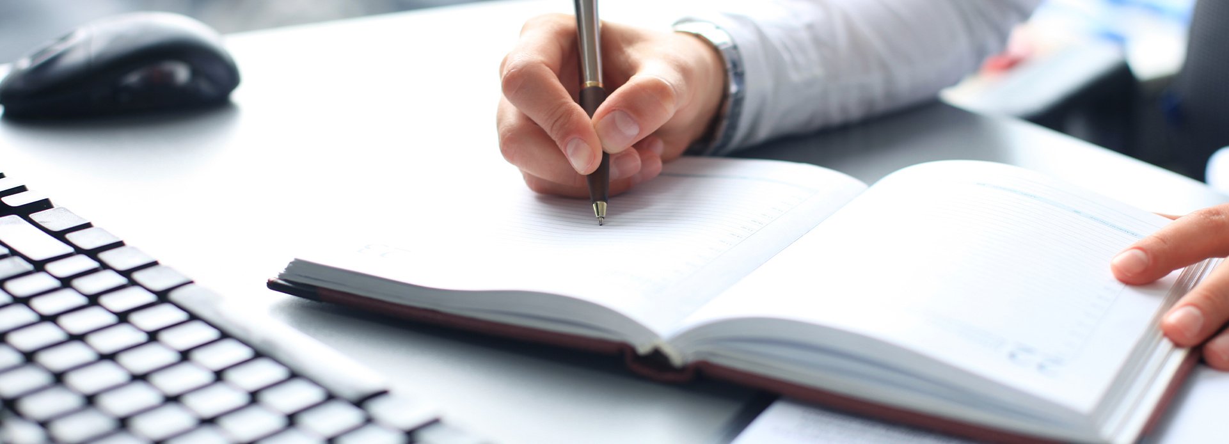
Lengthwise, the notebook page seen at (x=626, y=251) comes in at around 19.4 centimeters.
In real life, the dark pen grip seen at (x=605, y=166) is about 4.3 centimeters long.
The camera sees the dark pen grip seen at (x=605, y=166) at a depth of 48.0 centimeters.
